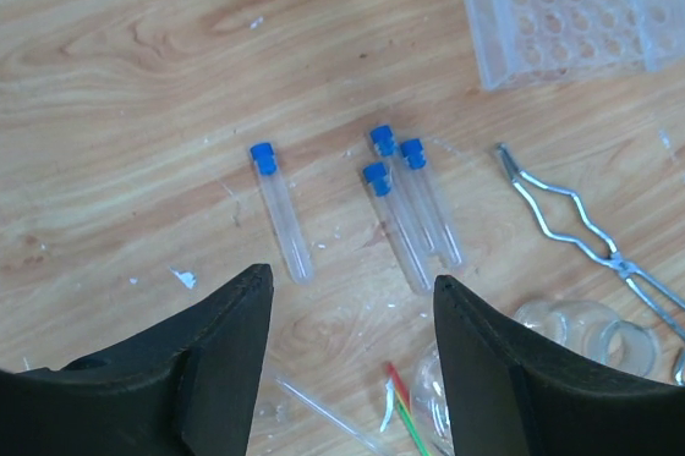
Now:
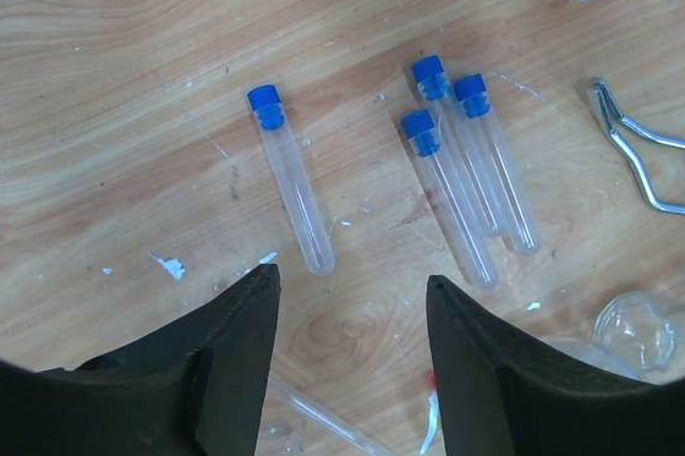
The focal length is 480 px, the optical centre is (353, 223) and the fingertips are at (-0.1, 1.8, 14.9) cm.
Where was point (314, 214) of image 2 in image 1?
[298, 238]
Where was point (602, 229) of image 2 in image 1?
[512, 252]
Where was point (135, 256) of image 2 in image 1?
[156, 269]
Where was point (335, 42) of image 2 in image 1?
[315, 114]
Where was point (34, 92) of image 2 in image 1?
[87, 143]
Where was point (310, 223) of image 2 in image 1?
[295, 244]
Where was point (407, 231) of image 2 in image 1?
[368, 252]
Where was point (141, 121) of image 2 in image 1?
[167, 167]
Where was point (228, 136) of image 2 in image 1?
[233, 179]
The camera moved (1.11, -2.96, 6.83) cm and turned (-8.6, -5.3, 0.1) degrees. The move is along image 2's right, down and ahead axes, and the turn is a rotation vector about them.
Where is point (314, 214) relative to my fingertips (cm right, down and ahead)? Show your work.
In image 1: (298, 238)
Lens distortion: small
With the camera's turn undone = (298, 238) rotated by (8.6, 5.3, -0.1) degrees = (342, 166)
Disparity in y = 166 - 214 = -48 px
Pixels from centre = 166 - 223 = -57 px
Depth = (focal length * move down - pixels from centre * move ahead) / disparity = (480 * (-2.96) - (-57) * 6.83) / (-48) = (-1420.8 - (-389.31)) / (-48) = -1031.49 / (-48) = 21.5 cm
Right of the camera = (x - centre x) * depth / focal length = (314 - 353) * 21.5 / 480 = -1.7 cm
Down from the camera = (y - centre y) * depth / focal length = (214 - 223) * 21.5 / 480 = -0.4 cm
Offset = (right, down, depth) - fingertips = (-1.7, -0.4, 21.5) - (-0.1, 1.8, 14.9) = (-1.6, -2.2, 6.6) cm
Would the fingertips close on that exact spot? no
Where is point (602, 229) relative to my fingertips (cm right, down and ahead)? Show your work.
In image 1: (512, 252)
Lens distortion: small
With the camera's turn undone = (512, 252) rotated by (8.6, 5.3, -0.1) degrees = (563, 179)
Disparity in y = 179 - 229 = -50 px
Pixels from centre = 179 - 223 = -44 px
Depth = (focal length * move down - pixels from centre * move ahead) / disparity = (480 * (-2.96) - (-44) * 6.83) / (-50) = (-1420.8 - (-300.52)) / (-50) = -1120.28 / (-50) = 22.4 cm
Right of the camera = (x - centre x) * depth / focal length = (602 - 353) * 22.4 / 480 = 11.6 cm
Down from the camera = (y - centre y) * depth / focal length = (229 - 223) * 22.4 / 480 = 0.3 cm
Offset = (right, down, depth) - fingertips = (11.6, 0.3, 22.4) - (-0.1, 1.8, 14.9) = (11.7, -1.5, 7.5) cm
Would the fingertips close on that exact spot? no
